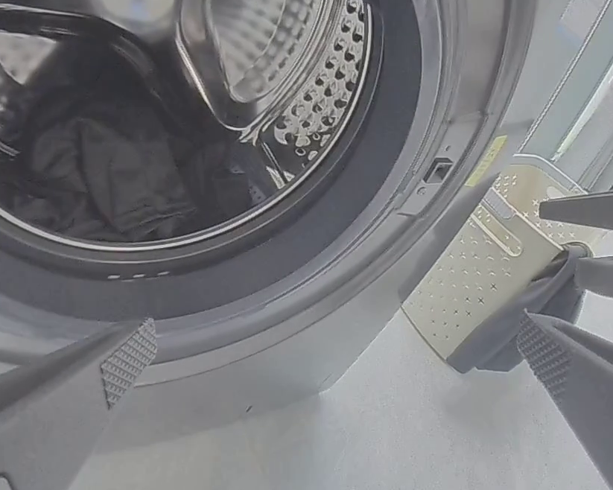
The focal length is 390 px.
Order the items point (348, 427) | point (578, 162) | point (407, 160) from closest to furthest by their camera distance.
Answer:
point (407, 160)
point (348, 427)
point (578, 162)

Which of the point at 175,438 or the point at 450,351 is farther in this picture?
the point at 450,351

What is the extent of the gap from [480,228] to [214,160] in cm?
45.7

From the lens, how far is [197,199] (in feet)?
1.225

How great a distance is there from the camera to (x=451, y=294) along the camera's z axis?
0.714 meters

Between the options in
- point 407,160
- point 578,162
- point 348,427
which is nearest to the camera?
point 407,160

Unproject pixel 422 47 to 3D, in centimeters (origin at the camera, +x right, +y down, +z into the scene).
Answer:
(6.5, -10.7, 18.9)

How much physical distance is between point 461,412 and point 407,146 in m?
0.634

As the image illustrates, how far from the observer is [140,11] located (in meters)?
0.340

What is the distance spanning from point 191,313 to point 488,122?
0.895 ft

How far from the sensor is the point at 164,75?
15.83 inches

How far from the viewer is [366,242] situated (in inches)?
12.81

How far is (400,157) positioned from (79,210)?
0.275 metres

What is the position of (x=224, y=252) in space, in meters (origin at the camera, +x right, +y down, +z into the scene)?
(-0.070, 0.008, 0.337)

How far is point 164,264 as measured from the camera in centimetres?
32.3

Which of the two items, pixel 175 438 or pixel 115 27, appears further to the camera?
pixel 175 438

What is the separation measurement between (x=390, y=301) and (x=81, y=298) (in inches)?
12.46

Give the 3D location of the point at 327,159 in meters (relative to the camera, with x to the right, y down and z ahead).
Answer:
(0.017, -0.071, 0.321)

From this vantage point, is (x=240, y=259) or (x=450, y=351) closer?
(x=240, y=259)

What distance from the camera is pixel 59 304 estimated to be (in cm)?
24.3

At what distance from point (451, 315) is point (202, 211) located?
0.541 m

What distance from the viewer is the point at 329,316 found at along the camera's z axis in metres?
0.397

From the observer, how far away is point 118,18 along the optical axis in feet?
1.108
